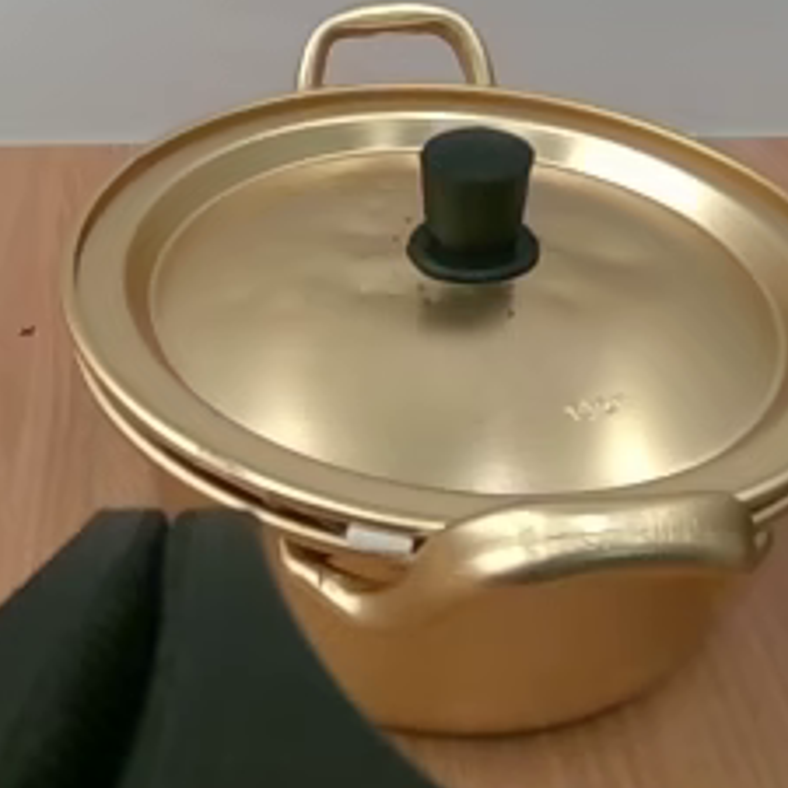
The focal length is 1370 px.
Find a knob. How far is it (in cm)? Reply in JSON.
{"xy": [471, 236], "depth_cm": 27.9}
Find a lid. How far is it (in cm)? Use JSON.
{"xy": [411, 306], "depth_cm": 27.3}
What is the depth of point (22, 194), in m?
0.47
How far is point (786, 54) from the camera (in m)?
0.50
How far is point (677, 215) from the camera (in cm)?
32.5
